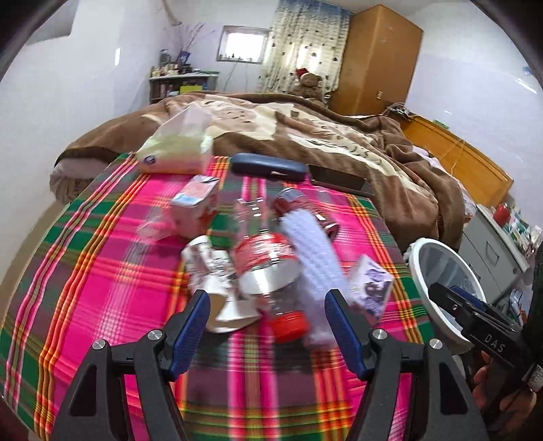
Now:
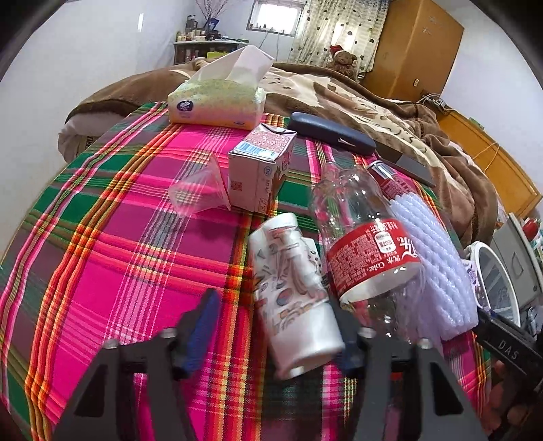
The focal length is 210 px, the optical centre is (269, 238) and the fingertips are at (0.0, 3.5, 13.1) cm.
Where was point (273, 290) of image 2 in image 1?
[196, 284]
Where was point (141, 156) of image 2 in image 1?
[120, 202]
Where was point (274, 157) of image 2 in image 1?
[195, 203]
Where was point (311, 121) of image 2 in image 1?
[249, 160]
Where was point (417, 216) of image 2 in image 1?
[299, 226]
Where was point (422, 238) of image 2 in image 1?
[300, 241]
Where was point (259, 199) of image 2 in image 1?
[192, 230]
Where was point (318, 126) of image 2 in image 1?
[254, 163]
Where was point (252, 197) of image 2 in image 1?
[188, 229]
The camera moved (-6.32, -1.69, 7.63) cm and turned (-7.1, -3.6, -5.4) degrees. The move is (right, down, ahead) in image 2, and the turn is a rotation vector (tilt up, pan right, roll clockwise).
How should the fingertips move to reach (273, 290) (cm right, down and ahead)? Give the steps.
Match in image 1: (196, 284)
Lens distortion: too large to triangulate
Depth ≈ 9.9 cm
Right of the camera = (x - centre x) * depth / focal length = (273 - 269) * 9.9 / 210 = 0.2 cm
Down from the camera = (y - centre y) * depth / focal length = (290 - 238) * 9.9 / 210 = 2.5 cm
Offset = (right, down, depth) - fingertips = (0.2, 2.5, 9.9) - (0.0, 3.5, 13.1) = (0.2, -1.0, -3.2) cm
Is that point where the fingertips would close? maybe
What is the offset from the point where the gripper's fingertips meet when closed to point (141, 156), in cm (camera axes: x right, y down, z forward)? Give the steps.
Match in image 1: (120, 202)
Lens distortion: too large to triangulate
Depth ≈ 19.1 cm
Right of the camera ≈ -14.4 cm
Down from the camera ≈ -9.2 cm
Offset = (right, down, depth) - fingertips = (-14.4, -9.2, 19.1) - (0.0, 3.5, 13.1) = (-14.4, -12.7, 6.0) cm
Is that point where the fingertips would close? no
